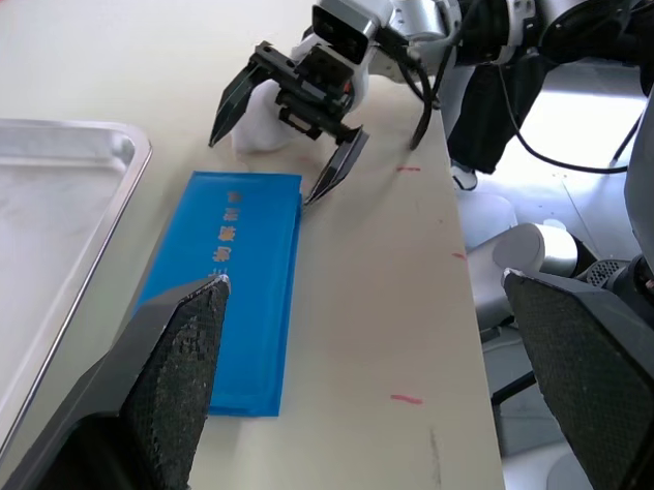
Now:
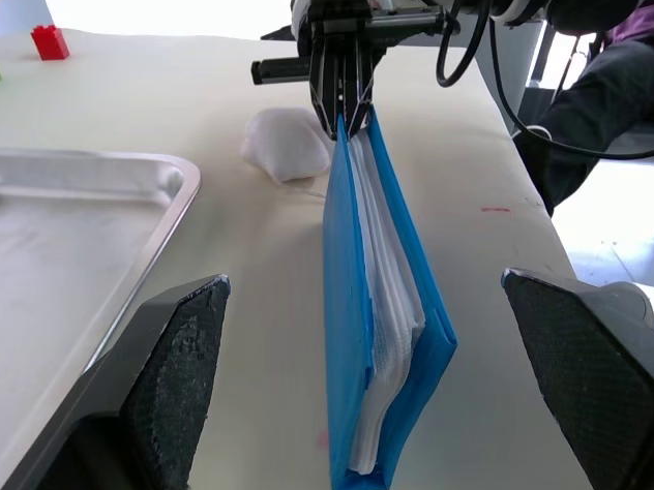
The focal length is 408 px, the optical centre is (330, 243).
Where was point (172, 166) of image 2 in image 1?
[124, 135]
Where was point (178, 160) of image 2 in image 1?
[131, 129]
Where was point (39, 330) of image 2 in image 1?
[23, 286]
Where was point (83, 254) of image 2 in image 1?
[51, 219]
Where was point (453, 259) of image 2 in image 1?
[366, 215]
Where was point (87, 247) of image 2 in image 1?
[54, 213]
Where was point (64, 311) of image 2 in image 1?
[42, 270]
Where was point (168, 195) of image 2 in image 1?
[122, 162]
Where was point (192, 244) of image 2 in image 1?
[147, 207]
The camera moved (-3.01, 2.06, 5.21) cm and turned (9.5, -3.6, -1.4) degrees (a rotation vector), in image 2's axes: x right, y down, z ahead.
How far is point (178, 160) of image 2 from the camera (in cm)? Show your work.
In image 1: (131, 129)
Lens distortion: small
Without the rotation = (131, 129) rotated by (-9.5, 3.6, 1.4) degrees = (169, 197)
Shift in y = 197 − 160 = 37 px
Pixels from centre = 197 − 243 = -46 px
Depth = (focal length × move down − pixels from centre × move ahead) ÷ shift = (408 × 2.06 − (-46) × 5.21) ÷ 37 = (840.48 − (-239.66)) ÷ 37 = 1080.14 ÷ 37 = 29.2 cm
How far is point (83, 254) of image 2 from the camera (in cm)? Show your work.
In image 1: (51, 219)
Lens distortion: small
Without the rotation = (51, 219) rotated by (-9.5, 3.6, 1.4) degrees = (86, 280)
Shift in y = 280 − 254 = 26 px
Pixels from centre = 280 − 243 = 37 px
Depth = (focal length × move down − pixels from centre × move ahead) ÷ shift = (408 × 2.06 − 37 × 5.21) ÷ 26 = (840.48 − 192.77) ÷ 26 = 647.71 ÷ 26 = 24.9 cm
